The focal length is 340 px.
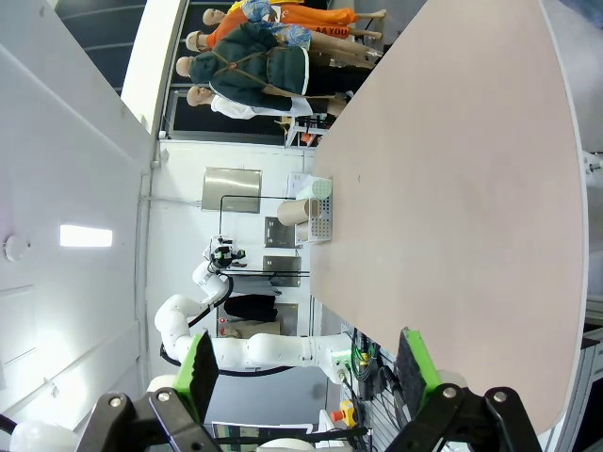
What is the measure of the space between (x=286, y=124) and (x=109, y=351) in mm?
3133

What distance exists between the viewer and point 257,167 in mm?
4549

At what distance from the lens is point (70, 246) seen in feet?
7.49

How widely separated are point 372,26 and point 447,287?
332.9 cm

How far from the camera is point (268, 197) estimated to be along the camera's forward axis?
14.891 ft

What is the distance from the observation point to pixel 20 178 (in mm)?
1552

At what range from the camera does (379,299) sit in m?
0.66

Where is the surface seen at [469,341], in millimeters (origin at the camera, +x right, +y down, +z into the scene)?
(205, 125, 373)

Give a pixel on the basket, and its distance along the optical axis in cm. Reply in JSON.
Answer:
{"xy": [323, 226], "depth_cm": 111.6}

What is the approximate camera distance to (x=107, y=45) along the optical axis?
12.895 ft

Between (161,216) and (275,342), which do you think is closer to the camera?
(275,342)

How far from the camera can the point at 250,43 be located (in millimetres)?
2045

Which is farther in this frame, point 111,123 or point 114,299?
point 114,299

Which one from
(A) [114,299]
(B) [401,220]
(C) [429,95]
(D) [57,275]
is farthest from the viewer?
(A) [114,299]

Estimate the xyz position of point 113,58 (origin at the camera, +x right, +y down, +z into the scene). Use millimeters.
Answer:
(-2738, -2615, 3948)

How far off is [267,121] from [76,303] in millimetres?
3415

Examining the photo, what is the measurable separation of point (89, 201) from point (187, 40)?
5.217 feet

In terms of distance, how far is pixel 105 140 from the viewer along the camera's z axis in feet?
9.09
